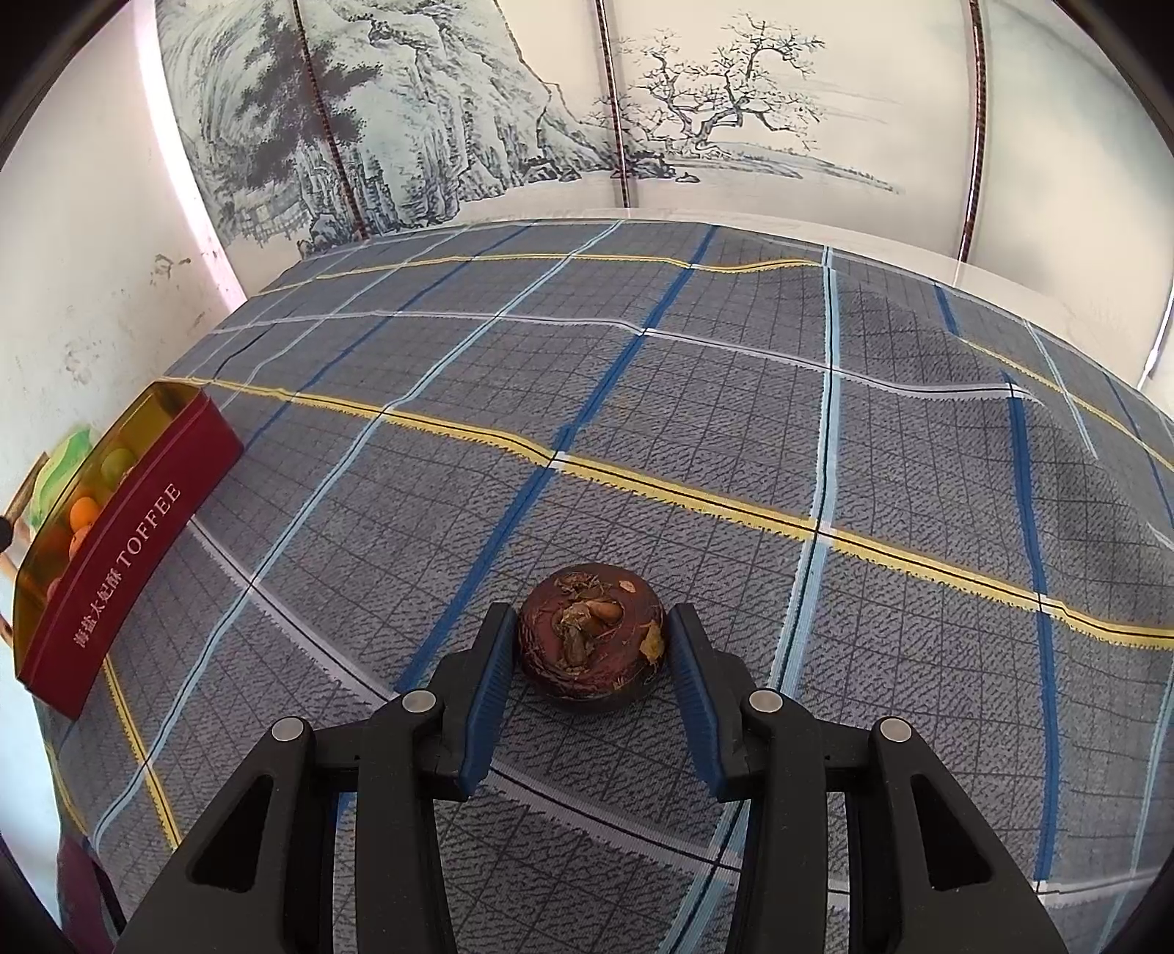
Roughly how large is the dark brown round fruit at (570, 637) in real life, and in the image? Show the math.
Actual span ≈ 3.8 cm
Endpoints: (518, 637), (664, 637)
Span in pixels = 664 - 518 = 146 px
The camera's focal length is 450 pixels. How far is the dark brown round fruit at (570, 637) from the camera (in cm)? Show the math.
Distance = focal length · actual span / span in pixels = 450 · 3.8 / 146 = 11.7 cm
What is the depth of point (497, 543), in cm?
15.7
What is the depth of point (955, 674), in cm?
9.9
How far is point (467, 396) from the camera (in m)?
0.220
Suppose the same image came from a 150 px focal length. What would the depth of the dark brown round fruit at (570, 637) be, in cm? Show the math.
Distance = focal length · actual span / span in pixels = 150 · 3.8 / 146 = 3.9 cm
